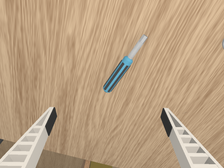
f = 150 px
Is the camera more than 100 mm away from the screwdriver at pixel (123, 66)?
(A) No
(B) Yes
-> B
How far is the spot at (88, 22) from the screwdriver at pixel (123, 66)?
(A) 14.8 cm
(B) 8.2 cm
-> B
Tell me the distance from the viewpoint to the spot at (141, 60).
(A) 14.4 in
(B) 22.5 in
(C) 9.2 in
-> C
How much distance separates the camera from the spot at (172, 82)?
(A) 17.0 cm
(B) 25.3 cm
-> B
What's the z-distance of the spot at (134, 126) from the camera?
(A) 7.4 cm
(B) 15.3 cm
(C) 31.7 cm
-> C
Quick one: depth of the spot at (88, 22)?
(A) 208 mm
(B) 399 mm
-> A
